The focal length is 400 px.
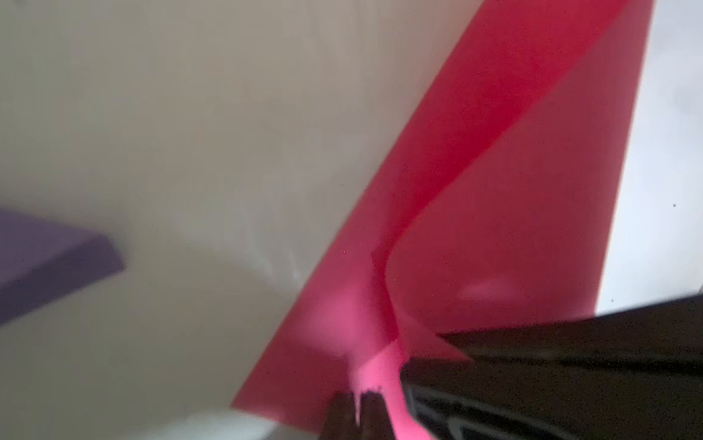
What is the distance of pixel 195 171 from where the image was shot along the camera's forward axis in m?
0.063

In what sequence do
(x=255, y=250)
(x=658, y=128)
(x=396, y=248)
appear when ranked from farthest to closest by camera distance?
(x=658, y=128) → (x=396, y=248) → (x=255, y=250)

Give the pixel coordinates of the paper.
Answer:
[499,138]

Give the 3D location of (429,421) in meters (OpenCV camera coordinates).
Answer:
(0.017, 0.042, 0.093)

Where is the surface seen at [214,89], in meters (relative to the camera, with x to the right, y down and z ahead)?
(-0.021, -0.019, 0.060)

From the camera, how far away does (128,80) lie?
5.3 cm

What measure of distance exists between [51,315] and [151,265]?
1.4 cm

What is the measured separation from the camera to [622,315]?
69mm

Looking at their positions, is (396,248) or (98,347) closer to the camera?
(98,347)

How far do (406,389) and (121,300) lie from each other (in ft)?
0.196

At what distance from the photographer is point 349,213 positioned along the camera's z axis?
0.284 feet

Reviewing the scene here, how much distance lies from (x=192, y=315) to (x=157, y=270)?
0.41 inches

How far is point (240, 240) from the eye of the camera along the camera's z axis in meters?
0.072

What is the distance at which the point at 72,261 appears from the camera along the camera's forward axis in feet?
0.187

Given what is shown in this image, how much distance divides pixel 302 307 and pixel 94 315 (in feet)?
0.122

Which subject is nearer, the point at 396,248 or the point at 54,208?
the point at 54,208

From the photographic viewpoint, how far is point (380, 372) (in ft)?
0.339

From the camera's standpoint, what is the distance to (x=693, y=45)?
0.202 meters
